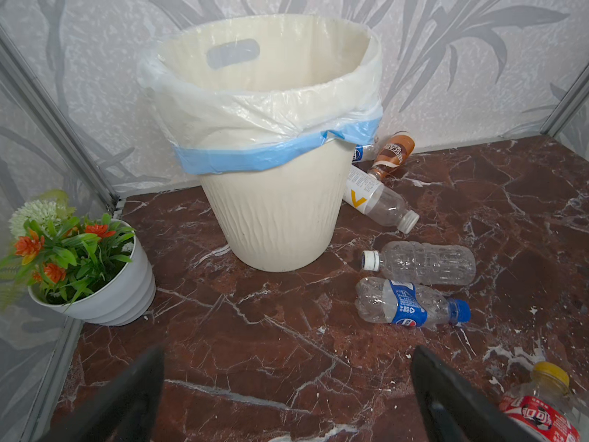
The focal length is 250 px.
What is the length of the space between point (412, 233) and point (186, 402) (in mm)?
456

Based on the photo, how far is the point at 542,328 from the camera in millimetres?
382

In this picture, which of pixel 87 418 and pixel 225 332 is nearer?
pixel 87 418

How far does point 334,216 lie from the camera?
40.5cm

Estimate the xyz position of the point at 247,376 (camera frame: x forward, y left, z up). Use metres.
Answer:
(0.341, 0.065, -0.200)

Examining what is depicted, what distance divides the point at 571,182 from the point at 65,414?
101.0 centimetres

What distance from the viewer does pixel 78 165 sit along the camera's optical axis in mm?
499

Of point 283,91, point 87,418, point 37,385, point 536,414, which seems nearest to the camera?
point 87,418

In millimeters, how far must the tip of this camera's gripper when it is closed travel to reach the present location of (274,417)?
285

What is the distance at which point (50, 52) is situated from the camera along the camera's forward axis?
15.44 inches

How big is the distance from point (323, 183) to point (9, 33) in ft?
1.736

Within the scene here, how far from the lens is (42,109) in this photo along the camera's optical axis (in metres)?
0.422

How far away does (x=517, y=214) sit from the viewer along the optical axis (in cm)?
52.1

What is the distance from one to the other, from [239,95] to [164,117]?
0.096m

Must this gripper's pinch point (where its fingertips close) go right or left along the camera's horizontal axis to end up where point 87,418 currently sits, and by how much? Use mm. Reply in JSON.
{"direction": "left", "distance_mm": 48}

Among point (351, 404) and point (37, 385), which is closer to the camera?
point (351, 404)

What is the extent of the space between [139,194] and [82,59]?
25.5 cm

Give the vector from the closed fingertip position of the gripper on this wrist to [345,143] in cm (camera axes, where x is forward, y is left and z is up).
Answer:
(18.6, -6.1, 13.2)

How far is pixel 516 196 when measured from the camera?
551 mm

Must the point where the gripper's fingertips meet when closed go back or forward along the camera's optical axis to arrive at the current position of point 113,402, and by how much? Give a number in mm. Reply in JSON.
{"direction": "back", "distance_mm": 27}

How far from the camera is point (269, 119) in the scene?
0.210 metres

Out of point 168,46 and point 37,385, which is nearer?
point 168,46

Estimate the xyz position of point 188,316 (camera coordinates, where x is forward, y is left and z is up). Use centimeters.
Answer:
(39.2, 17.0, -14.2)

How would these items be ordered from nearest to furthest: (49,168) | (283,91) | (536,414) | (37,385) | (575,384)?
(283,91), (536,414), (575,384), (37,385), (49,168)

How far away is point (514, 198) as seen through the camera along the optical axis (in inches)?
21.62

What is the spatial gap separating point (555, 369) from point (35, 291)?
2.081ft

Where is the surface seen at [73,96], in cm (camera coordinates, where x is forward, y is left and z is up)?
(44.1, 40.6, 21.4)
